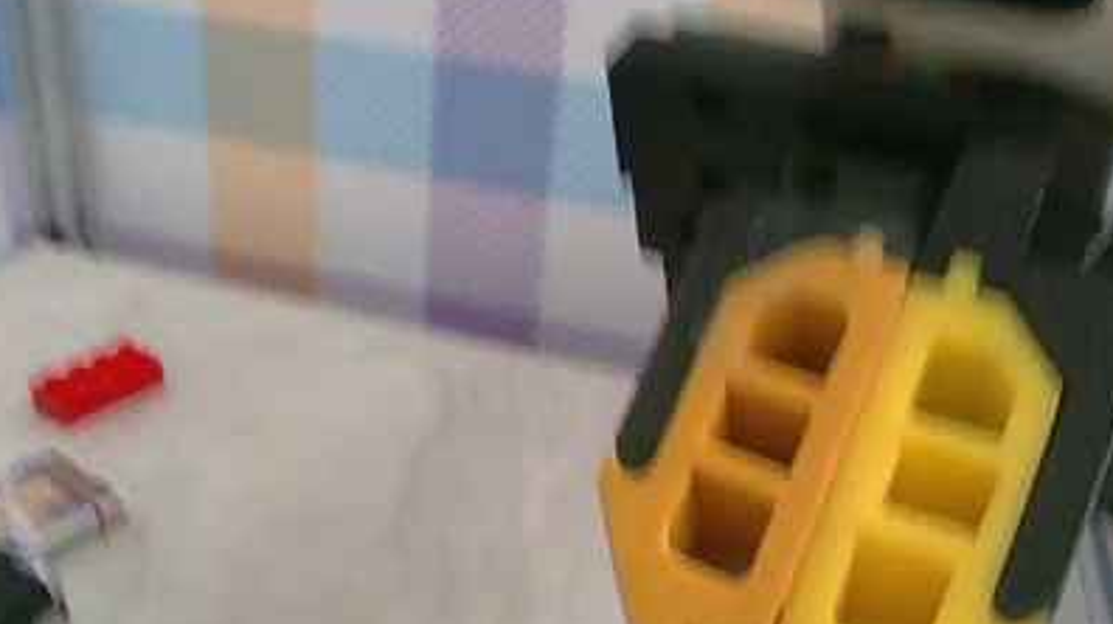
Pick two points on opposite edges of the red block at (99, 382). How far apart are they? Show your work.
Real size ≈ 6.7 cm
Edges: (35, 408), (154, 360)
Size in pixels = √((154 - 35)² + (408 - 360)²) = 128 px
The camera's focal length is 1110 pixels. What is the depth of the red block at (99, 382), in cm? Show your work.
Distance from the camera = focal length · real size / size in pixels = 1110 · 6.7 / 128 = 58.1 cm
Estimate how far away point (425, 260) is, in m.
0.81
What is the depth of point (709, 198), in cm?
15.8
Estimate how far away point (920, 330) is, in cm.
12.2
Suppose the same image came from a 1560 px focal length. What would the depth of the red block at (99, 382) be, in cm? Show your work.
Distance from the camera = focal length · real size / size in pixels = 1560 · 6.7 / 128 = 81.7 cm
